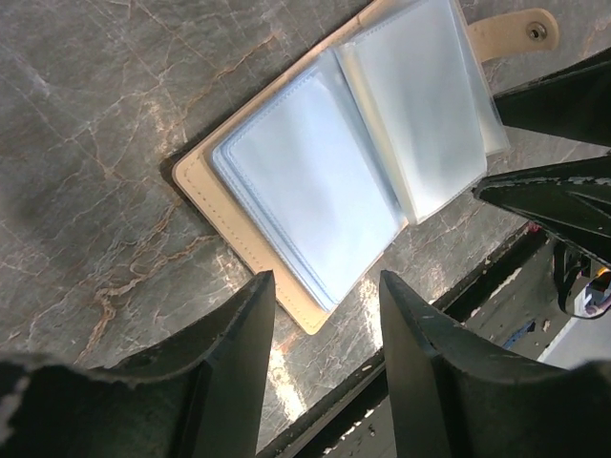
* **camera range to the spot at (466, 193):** 25.2 cm
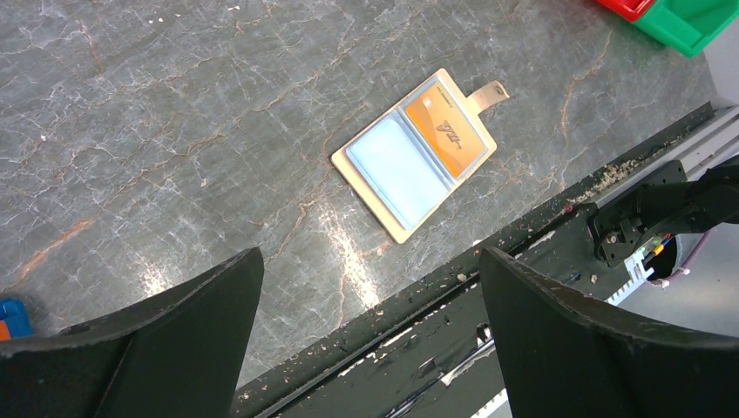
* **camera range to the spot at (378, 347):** 34.5 cm
